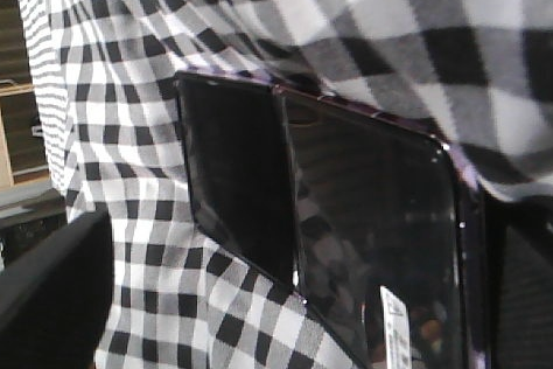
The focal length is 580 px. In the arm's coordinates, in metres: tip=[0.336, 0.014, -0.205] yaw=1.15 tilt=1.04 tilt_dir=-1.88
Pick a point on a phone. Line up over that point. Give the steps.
Phone: pixel (380, 255)
Where the gripper would land: (387, 219)
Gap right in the picture ≈ 0.001 m
Gap up in the picture ≈ -0.009 m
Picture right, in the arm's axes = (cos(yaw), sin(yaw)) = (cos(1.15), sin(1.15)) = (0.408, 0.913)
Picture up, in the arm's axes = (-sin(yaw), cos(yaw)) = (-0.913, 0.408)
Move = gap right · picture right + gap up · picture up = 0.001 · (0.408, 0.913) + (-0.009) · (-0.913, 0.408) = (0.009, -0.003) m
New position = tip + move = (0.336, 0.014) + (0.009, -0.003) = (0.345, 0.011) m
Length of the move = √(0.009² + (-0.003)²) = 0.009 m
Lined up already (within 0.02 m)? 0.009 < 0.02, so yes
